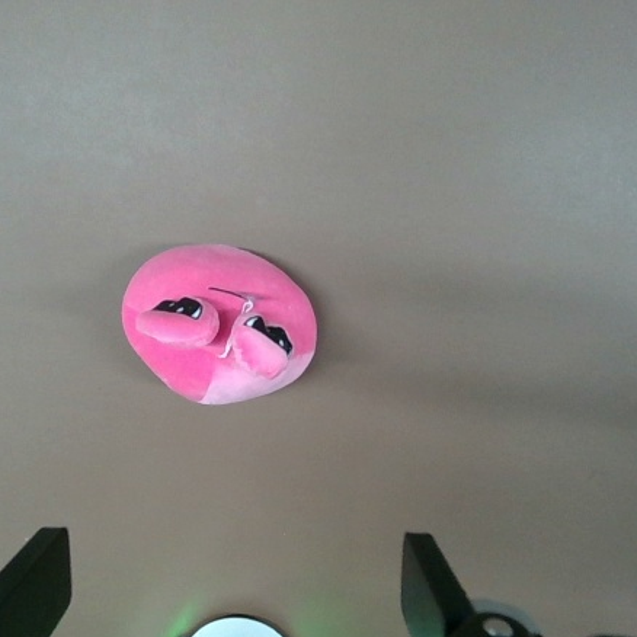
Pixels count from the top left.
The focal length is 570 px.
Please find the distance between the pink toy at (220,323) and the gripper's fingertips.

about 31.1 cm

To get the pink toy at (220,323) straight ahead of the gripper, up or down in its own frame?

up

